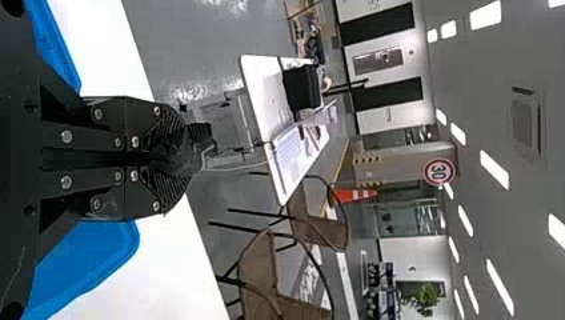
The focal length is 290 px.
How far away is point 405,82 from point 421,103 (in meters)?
0.849

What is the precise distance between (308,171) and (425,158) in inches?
170.05

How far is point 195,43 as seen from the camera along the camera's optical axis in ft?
6.630

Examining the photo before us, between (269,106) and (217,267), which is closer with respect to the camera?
(269,106)

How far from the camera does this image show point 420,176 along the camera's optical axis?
7472 millimetres

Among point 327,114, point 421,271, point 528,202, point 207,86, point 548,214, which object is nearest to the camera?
point 327,114

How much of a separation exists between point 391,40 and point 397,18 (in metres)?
0.662

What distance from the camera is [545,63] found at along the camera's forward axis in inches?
114.48

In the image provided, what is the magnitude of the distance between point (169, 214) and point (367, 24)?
32.986 feet

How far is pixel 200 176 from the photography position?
184.0 cm

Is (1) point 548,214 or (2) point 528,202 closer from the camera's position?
(1) point 548,214

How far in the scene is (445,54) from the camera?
22.468ft

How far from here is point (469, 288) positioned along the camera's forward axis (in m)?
7.188

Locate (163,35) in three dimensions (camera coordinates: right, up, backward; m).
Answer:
(-0.721, 0.746, -1.728)

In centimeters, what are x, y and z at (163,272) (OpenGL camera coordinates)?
(-20.0, -19.1, -48.0)

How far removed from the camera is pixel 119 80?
0.452 m

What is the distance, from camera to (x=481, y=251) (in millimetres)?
6044
